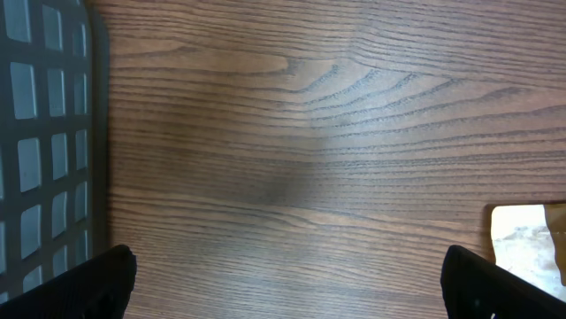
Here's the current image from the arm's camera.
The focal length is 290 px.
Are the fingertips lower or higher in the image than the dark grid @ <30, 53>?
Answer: Lower
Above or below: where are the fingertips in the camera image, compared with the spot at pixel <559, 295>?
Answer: Above
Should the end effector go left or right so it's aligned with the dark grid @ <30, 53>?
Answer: Left
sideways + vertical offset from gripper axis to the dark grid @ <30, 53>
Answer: 12 centimeters to the left and 6 centimeters up
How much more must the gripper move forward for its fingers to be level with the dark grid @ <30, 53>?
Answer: 8 centimeters
